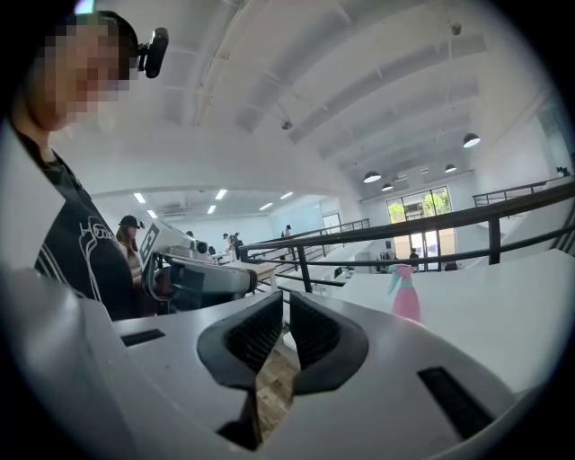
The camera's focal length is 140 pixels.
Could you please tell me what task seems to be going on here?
A person wearing a head-mounted device appears to be standing by while the gripper is held open over a pale surface, though the exact task isn't clear.

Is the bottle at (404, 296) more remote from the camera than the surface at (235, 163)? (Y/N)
N

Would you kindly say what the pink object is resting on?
The pink object is on a white surface.

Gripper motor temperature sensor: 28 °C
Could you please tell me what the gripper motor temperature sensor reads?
It reads 28 °C.

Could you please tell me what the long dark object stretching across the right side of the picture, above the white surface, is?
It is a dark railing.

